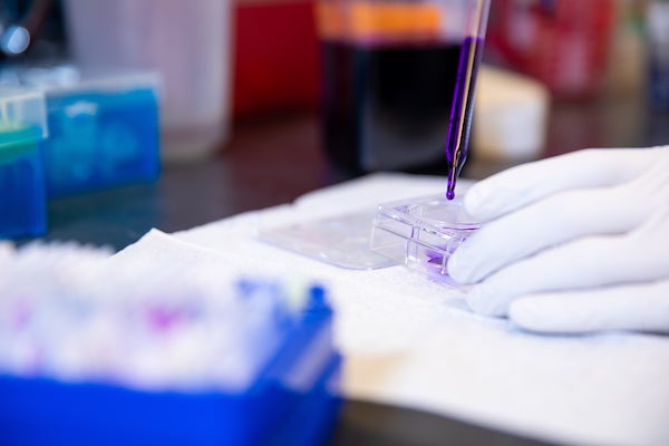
The blue pipette tip box at column 97, row 127: how wide, in cm? Tell me briefly. -> roughly 10.2 cm
What's the camera's distance to the bottle with dark purple liquid at column 389, row 104, in cm? Tell me briefly. -> Estimated at 94.6 cm.
Judging from the image, how far is the blue pipette tip box at column 97, row 127 from the bottle with dark purple liquid at column 389, row 104, in cm? Answer in a sentence. -> I'd say 21.4 cm.
